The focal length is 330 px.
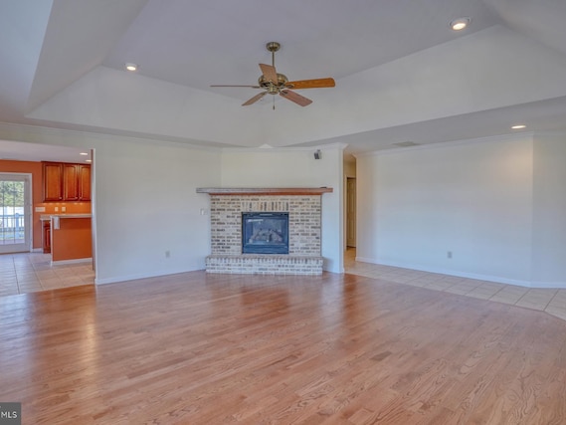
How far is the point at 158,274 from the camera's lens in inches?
231

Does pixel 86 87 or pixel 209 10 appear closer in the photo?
pixel 209 10

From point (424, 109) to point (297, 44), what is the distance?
6.05 feet

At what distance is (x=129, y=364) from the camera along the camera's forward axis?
2696 mm

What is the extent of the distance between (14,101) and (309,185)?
462 centimetres

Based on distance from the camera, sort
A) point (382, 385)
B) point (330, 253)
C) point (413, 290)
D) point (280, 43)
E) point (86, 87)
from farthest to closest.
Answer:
1. point (330, 253)
2. point (413, 290)
3. point (86, 87)
4. point (280, 43)
5. point (382, 385)

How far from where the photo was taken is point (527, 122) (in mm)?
4581

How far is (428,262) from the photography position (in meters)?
6.43

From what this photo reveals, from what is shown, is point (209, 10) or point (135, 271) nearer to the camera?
point (209, 10)

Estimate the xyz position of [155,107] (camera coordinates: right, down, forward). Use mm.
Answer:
(-1894, -1553, 4872)

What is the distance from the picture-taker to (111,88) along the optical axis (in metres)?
4.32

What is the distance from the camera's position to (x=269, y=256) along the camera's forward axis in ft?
20.3

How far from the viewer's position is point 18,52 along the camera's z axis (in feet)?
7.74

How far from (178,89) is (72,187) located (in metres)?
5.77

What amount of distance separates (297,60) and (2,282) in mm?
5871

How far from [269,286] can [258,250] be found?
1.29m

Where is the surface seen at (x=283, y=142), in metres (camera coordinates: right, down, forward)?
(0.01, -1.32, 6.28)

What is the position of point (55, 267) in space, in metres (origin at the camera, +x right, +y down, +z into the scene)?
(-4.67, 1.12, 6.64)

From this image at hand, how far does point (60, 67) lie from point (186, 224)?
3601mm

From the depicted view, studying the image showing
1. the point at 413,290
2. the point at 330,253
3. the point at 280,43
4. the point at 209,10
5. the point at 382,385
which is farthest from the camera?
the point at 330,253

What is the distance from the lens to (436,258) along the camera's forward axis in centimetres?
631

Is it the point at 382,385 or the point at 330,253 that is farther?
the point at 330,253

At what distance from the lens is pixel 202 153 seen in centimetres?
642
